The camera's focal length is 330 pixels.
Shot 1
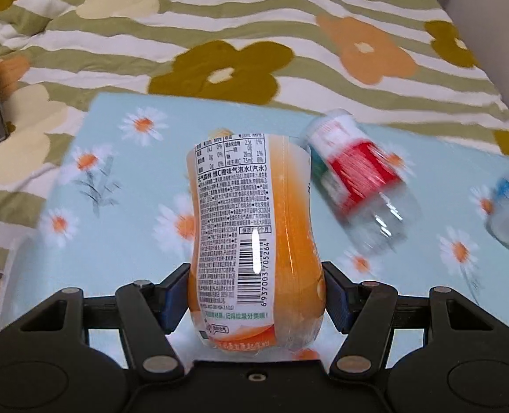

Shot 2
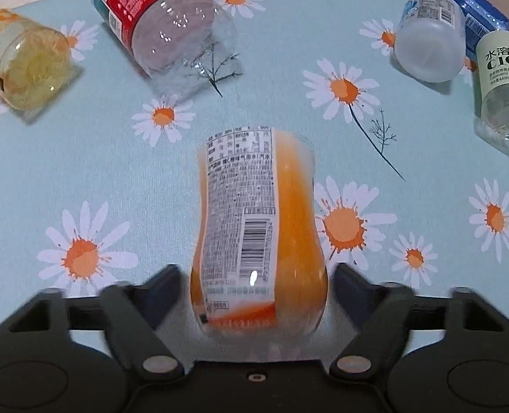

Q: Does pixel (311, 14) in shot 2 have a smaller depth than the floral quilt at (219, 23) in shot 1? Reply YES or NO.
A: YES
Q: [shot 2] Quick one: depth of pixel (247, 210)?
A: 12.1 centimetres
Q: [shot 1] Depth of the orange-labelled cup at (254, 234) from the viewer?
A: 11.8 centimetres
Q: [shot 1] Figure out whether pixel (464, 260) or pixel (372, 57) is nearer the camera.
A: pixel (464, 260)
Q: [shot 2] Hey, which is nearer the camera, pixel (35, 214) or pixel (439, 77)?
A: pixel (35, 214)
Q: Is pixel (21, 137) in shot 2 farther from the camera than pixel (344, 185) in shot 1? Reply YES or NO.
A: NO
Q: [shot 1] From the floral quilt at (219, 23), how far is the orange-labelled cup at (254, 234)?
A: 77.3 centimetres
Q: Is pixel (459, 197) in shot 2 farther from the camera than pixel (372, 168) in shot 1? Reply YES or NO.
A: NO
